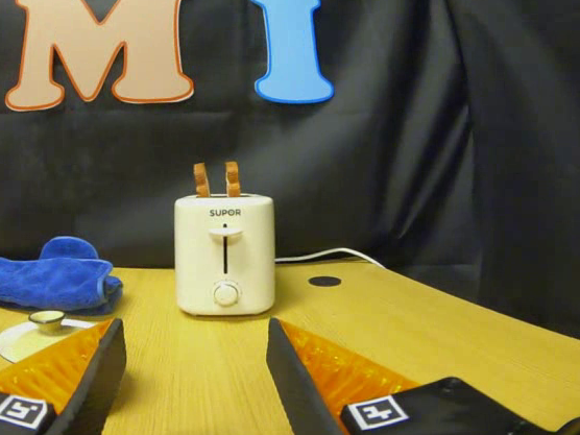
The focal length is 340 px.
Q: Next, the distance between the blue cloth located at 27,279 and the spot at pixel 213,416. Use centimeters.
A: Around 34.6 cm.
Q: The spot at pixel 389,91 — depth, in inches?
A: Around 28.6 in.
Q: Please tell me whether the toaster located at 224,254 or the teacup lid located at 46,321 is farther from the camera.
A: The toaster.
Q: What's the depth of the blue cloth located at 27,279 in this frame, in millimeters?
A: Around 353 mm.
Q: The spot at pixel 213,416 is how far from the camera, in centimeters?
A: Around 20.9 cm.
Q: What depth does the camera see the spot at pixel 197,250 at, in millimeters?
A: Around 412 mm.
